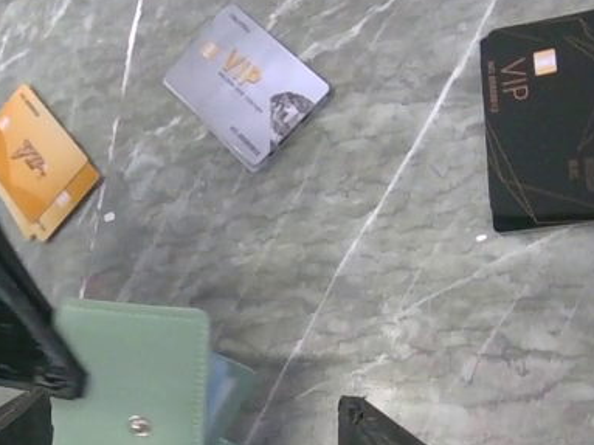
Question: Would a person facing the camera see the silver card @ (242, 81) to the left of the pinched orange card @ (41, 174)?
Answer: yes

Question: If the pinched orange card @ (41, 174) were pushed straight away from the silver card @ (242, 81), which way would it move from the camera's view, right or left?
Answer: left

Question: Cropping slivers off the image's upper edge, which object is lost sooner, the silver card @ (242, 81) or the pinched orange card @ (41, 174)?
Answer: the silver card

